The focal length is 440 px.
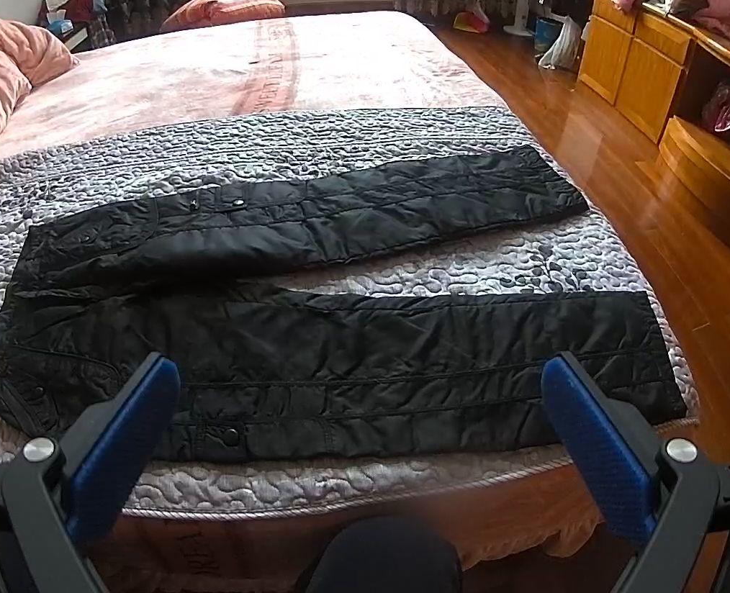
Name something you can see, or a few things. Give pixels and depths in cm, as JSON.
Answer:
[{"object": "dark-clad knee", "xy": [380, 577], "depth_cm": 34.0}, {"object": "pants", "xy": [330, 347], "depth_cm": 51.7}]

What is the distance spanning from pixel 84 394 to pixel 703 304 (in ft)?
5.489

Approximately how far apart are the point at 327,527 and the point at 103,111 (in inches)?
43.77

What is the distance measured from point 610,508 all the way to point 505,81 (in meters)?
2.683

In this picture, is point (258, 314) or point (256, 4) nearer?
point (258, 314)

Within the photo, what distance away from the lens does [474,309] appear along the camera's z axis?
54.4 centimetres

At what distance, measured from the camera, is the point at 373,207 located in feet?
2.155

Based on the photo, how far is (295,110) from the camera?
915 millimetres

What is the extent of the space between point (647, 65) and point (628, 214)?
848 mm

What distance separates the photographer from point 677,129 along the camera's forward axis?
1485 millimetres

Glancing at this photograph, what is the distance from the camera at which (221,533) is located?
0.413 metres

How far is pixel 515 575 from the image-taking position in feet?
2.433

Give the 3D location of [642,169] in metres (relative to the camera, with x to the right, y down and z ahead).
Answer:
(1.301, -0.546, 1.702)

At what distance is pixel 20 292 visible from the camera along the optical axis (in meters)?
0.530

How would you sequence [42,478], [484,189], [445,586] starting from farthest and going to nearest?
[484,189]
[445,586]
[42,478]

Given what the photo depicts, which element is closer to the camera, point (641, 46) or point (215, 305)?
point (215, 305)

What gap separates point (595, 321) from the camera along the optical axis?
1.739 feet

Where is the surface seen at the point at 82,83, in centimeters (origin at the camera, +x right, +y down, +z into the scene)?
(-93.7, -66.9, 110.7)
